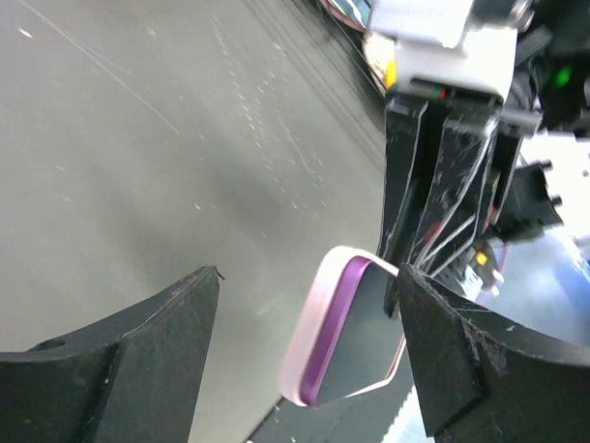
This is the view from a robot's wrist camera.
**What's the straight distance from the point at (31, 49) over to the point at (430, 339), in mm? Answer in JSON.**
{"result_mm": 398}

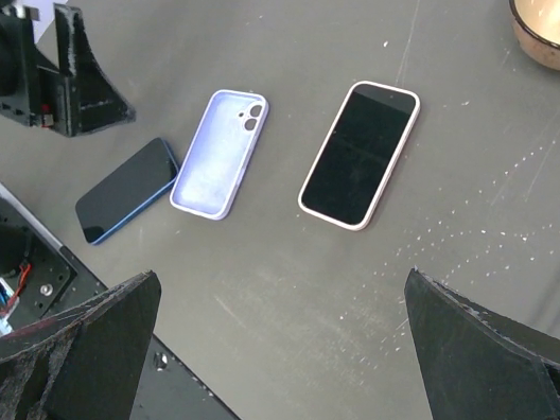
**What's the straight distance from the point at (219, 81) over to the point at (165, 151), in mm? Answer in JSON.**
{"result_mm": 108}

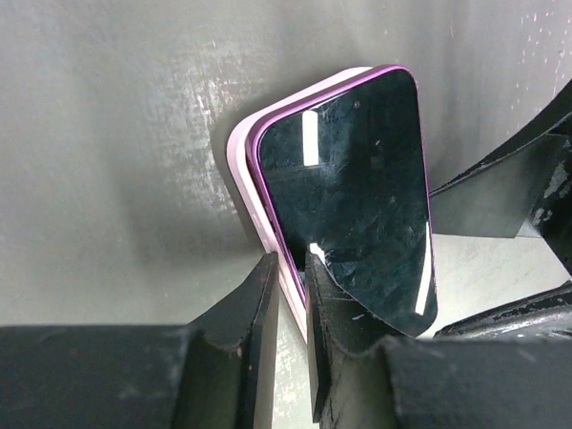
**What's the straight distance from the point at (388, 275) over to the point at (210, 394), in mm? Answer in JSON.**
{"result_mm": 138}

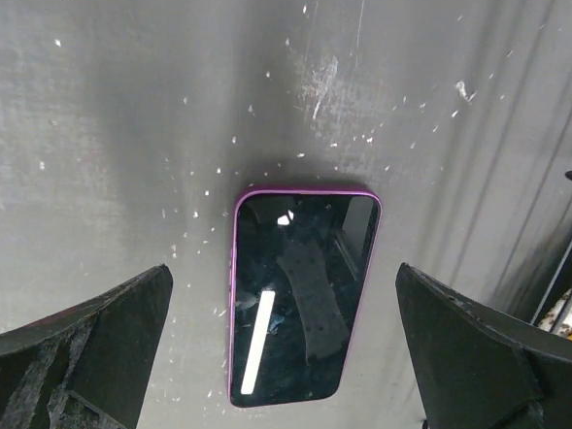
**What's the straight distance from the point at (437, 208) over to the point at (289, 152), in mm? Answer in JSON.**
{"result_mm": 89}

